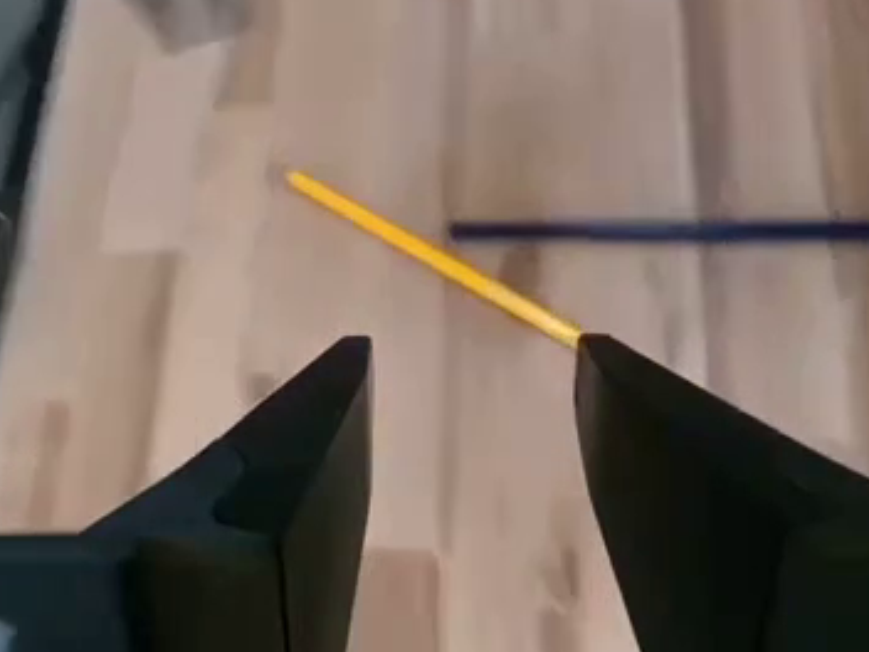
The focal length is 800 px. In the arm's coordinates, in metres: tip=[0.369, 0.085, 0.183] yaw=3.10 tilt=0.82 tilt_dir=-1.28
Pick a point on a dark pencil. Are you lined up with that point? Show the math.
Dark pencil: pixel (472, 230)
Where the gripper would land if lowered vertically: (620, 491)
Error right in the image: about -0.047 m
Error up in the image: about 0.100 m
Image right, in the arm's axes = (cos(yaw), sin(yaw)) = (cos(3.10), sin(3.10)) = (-0.999, 0.042)
Image up, in the arm's axes = (-sin(yaw), cos(yaw)) = (-0.042, -0.999)
Move = error right * image right + error up * image up = -0.047 * (-0.999, 0.042) + 0.100 * (-0.042, -0.999) = (0.043, -0.102) m
New position = tip + move = (0.369, 0.085) + (0.043, -0.102) = (0.412, -0.017) m
Length of the move = sqrt(0.043^2 + (-0.102)^2) = 0.111 m
Lined up (within 0.02 m)? 0.111 >= 0.02, so no
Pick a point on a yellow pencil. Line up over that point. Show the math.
Yellow pencil: pixel (334, 203)
Where the gripper would land if lowered vertically: (620, 491)
Error right in the image: about -0.107 m
Error up in the image: about 0.120 m
Image right, in the arm's axes = (cos(yaw), sin(yaw)) = (cos(3.10), sin(3.10)) = (-0.999, 0.042)
Image up, in the arm's axes = (-sin(yaw), cos(yaw)) = (-0.042, -0.999)
Move = error right * image right + error up * image up = -0.107 * (-0.999, 0.042) + 0.120 * (-0.042, -0.999) = (0.102, -0.124) m
New position = tip + move = (0.369, 0.085) + (0.102, -0.124) = (0.471, -0.039) m
Length of the move = sqrt(0.102^2 + (-0.124)^2) = 0.161 m
Lined up before the move (within 0.02 m)? 0.161 >= 0.02, so no
